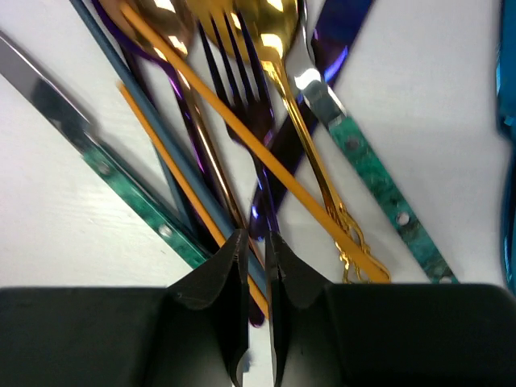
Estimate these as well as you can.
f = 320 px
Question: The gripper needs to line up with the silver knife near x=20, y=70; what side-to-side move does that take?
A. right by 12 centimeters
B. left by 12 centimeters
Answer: B.

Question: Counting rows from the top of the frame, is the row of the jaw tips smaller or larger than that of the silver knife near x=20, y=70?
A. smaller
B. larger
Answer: B.

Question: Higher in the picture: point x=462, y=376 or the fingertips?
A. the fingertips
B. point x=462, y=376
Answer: A.

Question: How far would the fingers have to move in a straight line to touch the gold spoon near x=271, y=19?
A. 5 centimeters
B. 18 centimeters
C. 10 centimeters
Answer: C.

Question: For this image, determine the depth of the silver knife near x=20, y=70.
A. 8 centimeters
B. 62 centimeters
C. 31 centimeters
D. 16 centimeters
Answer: D.

